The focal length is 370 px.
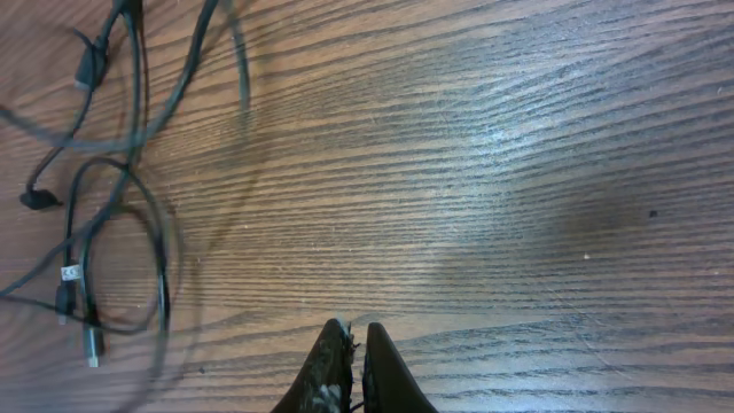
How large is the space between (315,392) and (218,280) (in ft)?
0.555

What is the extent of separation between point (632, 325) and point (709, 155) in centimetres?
6.1

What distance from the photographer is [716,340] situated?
121 mm

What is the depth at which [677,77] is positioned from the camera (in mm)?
119

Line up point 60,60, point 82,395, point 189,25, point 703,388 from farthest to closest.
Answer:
point 82,395, point 60,60, point 189,25, point 703,388

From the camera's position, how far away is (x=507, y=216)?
0.144 m

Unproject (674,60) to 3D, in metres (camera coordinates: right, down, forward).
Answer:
(0.100, -0.047, 0.119)

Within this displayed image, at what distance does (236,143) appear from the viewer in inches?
7.78

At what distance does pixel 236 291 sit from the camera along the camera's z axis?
206 mm

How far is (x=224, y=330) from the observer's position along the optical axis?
0.213m

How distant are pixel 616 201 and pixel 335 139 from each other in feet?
0.375

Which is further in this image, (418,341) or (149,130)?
(149,130)

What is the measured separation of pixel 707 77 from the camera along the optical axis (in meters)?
0.116

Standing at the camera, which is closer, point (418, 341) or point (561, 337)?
point (561, 337)

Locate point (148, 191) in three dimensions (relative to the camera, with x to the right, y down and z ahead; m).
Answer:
(-0.134, -0.009, 0.230)

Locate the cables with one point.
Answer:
[86, 262]

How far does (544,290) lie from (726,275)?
0.054 meters

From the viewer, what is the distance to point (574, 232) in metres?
0.135
